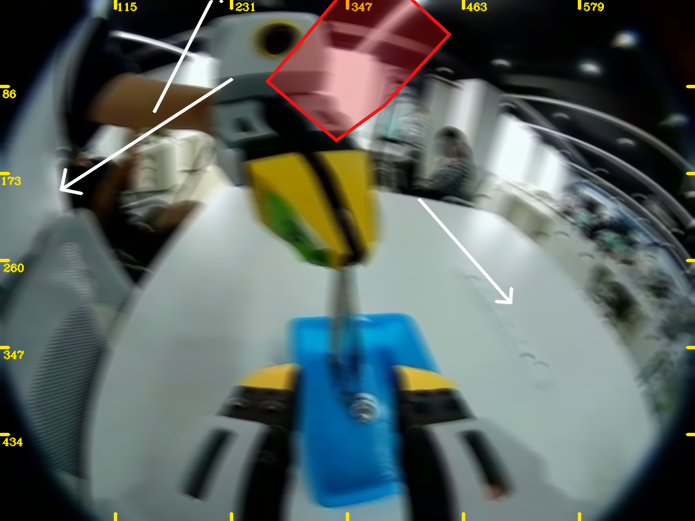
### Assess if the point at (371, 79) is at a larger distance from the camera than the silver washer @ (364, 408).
yes

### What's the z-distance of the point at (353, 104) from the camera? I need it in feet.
around 11.2ft

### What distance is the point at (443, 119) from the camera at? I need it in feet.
around 11.7ft

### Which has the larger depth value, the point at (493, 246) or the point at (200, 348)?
the point at (493, 246)

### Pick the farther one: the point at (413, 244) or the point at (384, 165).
the point at (384, 165)

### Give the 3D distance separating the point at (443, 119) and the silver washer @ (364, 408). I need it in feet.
around 15.9ft

